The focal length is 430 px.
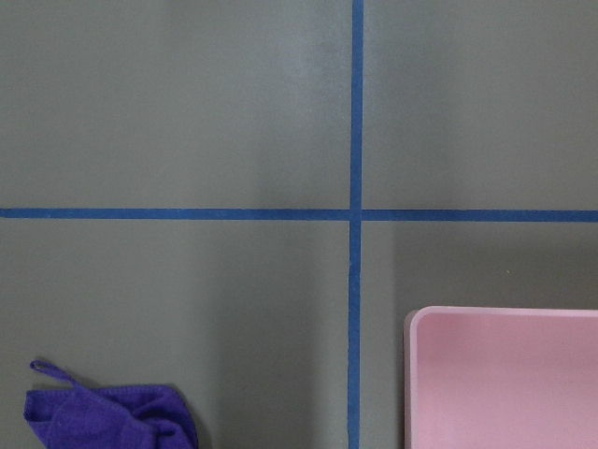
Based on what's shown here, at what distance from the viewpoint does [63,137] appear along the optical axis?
41.5 cm

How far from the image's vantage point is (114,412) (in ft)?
1.206

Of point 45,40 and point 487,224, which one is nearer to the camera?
point 487,224

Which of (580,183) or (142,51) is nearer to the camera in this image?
(580,183)

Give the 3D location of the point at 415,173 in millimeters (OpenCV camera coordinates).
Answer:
(100, -43, 374)

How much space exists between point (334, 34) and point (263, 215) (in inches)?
7.08

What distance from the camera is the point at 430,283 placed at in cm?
36.2

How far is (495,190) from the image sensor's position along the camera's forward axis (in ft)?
1.199

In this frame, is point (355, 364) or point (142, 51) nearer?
point (355, 364)

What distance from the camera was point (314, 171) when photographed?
0.384 m

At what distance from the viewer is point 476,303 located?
355mm

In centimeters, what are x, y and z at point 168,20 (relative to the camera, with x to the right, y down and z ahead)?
(-12.7, -19.6, 41.7)

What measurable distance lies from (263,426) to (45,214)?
279mm

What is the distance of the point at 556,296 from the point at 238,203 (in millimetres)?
277

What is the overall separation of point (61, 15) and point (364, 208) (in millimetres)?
359

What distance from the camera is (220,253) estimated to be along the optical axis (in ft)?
1.262

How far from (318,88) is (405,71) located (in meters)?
0.079

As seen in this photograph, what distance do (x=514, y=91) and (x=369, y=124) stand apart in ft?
0.417

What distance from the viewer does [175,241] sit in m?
0.390

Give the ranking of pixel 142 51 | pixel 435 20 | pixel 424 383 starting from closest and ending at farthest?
pixel 424 383 < pixel 435 20 < pixel 142 51

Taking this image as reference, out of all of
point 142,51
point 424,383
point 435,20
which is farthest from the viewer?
point 142,51

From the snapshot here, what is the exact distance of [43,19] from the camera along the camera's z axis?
433mm

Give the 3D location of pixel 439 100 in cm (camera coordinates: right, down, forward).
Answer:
(12.3, -10.8, 38.0)
